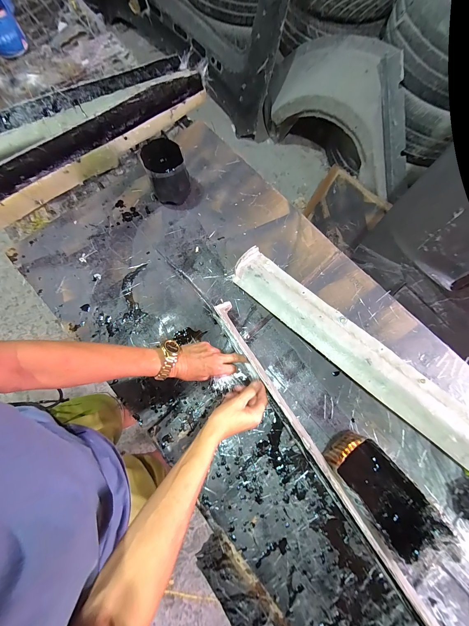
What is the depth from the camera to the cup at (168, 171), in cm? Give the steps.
Edges: (156, 138), (178, 206)
Physical size across the view ≈ 18.2 cm
Size in the image = √((178 − 156)² + (206 − 138)²) = 71 px
Focal length ≈ 250 px
Distance from the camera = focal length × physical size ÷ size in the image = 250 × 18.2 ÷ 71 = 64.1 cm
